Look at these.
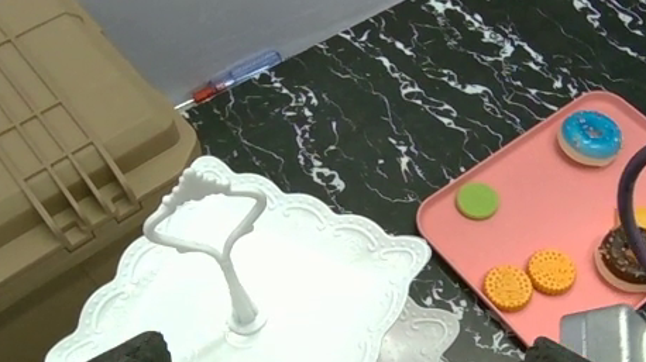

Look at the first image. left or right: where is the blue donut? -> right
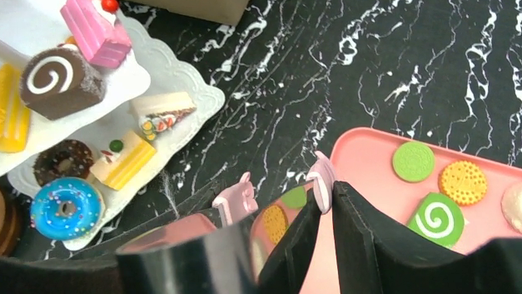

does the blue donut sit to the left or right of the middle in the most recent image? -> left
